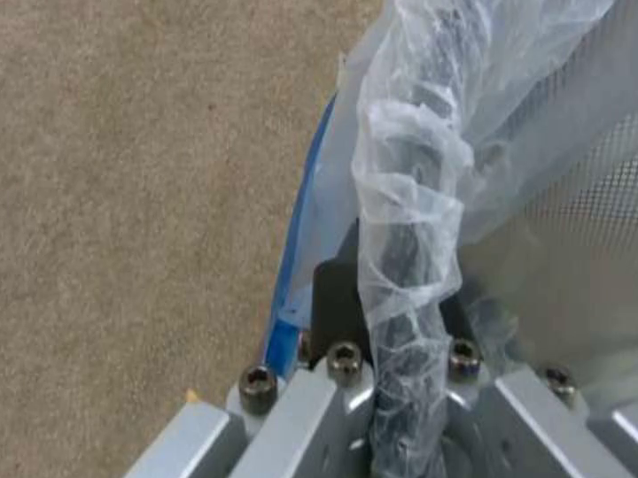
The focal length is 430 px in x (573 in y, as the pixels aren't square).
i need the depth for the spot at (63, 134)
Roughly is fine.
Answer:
Approximately 0.34 m.
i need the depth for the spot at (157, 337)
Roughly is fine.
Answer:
Approximately 0.32 m.
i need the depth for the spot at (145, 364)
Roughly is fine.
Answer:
Approximately 0.32 m.
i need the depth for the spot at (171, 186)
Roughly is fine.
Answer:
Approximately 0.35 m.
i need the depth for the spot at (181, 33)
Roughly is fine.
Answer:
Approximately 0.37 m.
